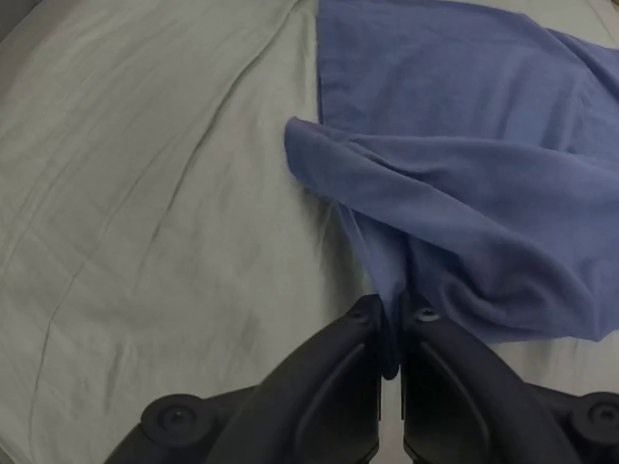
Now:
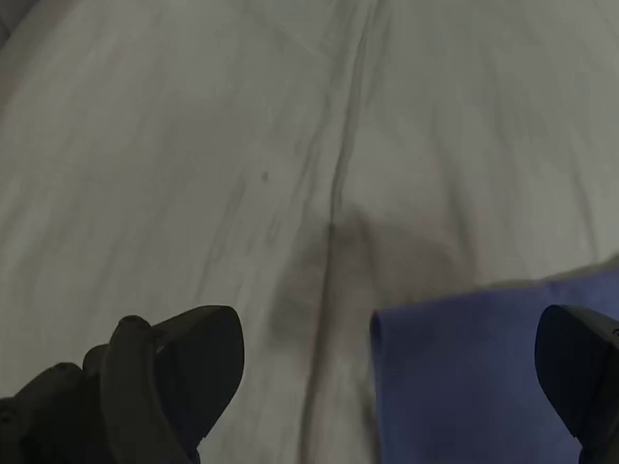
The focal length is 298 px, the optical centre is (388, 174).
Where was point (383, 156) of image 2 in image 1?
[319, 2]
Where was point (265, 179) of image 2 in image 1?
[264, 3]
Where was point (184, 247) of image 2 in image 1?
[220, 16]
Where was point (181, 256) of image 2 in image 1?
[217, 18]
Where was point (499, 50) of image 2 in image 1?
out of view
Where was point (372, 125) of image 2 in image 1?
out of view
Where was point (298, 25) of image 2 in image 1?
out of view
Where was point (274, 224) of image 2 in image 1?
[263, 12]
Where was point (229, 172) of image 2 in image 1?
[249, 0]
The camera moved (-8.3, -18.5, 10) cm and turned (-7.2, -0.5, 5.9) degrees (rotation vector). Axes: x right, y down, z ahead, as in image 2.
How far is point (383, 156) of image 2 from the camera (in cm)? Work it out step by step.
Same point in image 1: (319, 2)
Lens distortion: too large to triangulate
Estimated depth ≈ 13.8 cm
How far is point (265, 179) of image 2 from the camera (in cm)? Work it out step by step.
Same point in image 1: (264, 3)
Lens distortion: too large to triangulate
Estimated depth ≈ 12.3 cm
